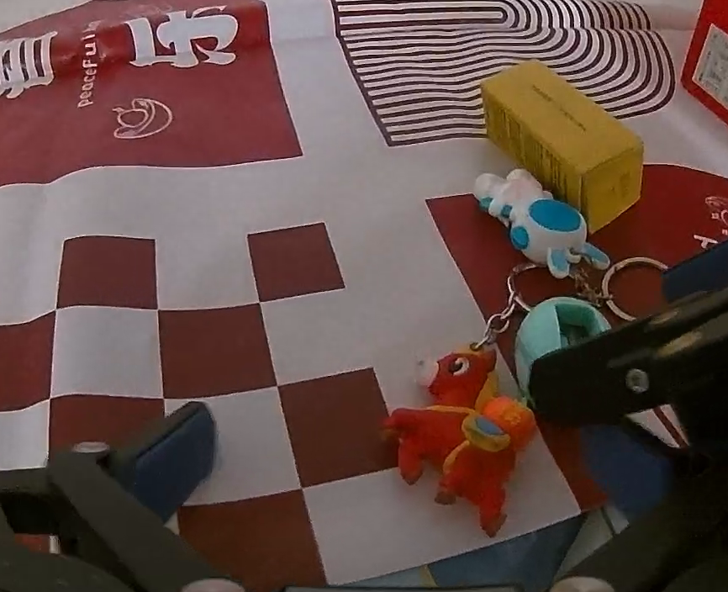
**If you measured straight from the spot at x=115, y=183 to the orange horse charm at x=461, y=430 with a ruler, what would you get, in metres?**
0.162 metres.

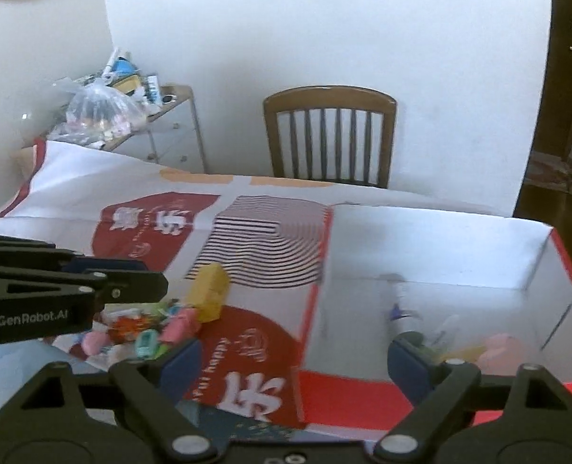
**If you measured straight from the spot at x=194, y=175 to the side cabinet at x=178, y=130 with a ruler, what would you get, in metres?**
0.615 metres.

